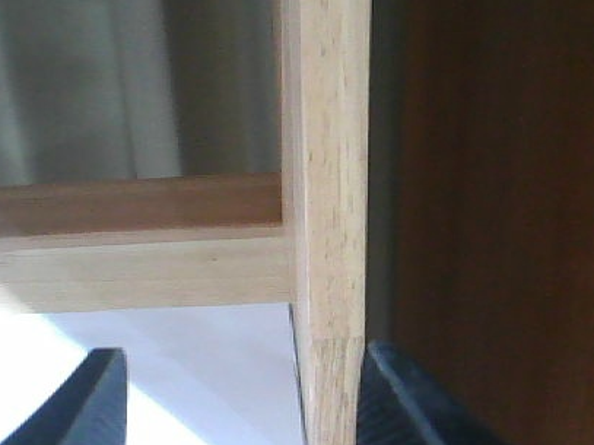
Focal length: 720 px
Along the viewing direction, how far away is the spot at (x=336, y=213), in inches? 6.4 inches
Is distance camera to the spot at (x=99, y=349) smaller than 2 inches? no
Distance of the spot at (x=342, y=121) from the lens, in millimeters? 152 millimeters
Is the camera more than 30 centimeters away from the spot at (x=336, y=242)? no
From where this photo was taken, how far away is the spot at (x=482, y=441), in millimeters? 89 millimeters
